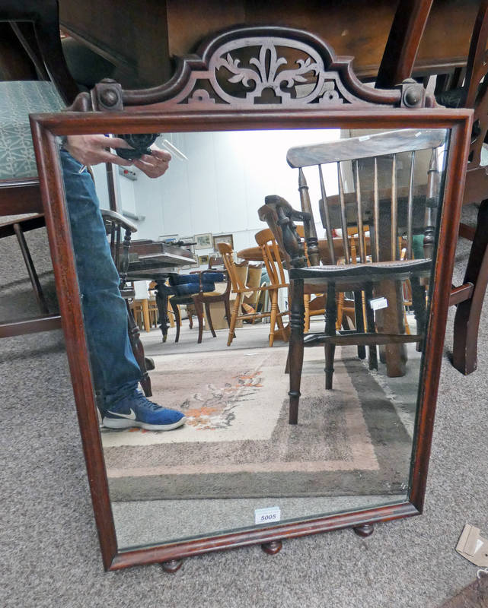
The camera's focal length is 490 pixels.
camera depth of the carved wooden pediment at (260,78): 0.58 metres
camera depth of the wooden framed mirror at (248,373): 0.69 metres
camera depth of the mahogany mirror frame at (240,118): 0.58 metres
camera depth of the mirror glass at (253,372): 0.70 metres
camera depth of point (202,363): 0.68 metres
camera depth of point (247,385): 0.69 metres
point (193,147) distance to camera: 0.59 metres
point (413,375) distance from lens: 0.73 metres
